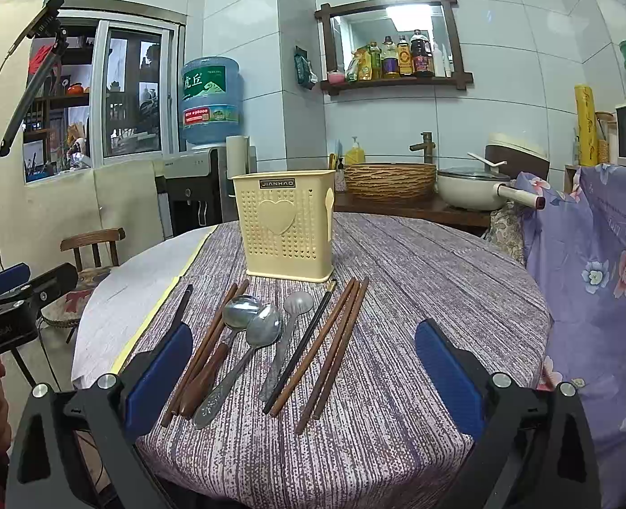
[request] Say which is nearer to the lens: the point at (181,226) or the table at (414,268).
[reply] table at (414,268)
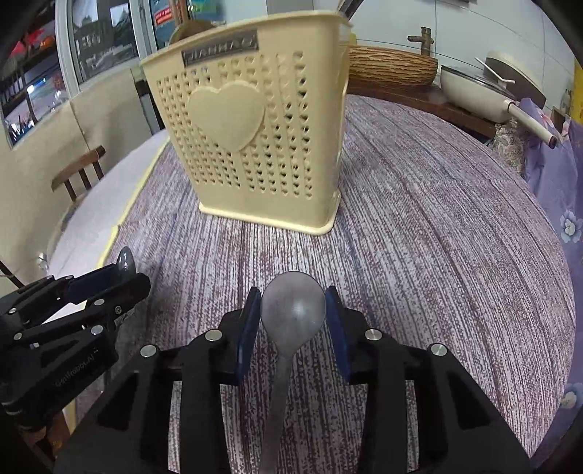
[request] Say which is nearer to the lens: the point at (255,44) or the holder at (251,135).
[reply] point at (255,44)
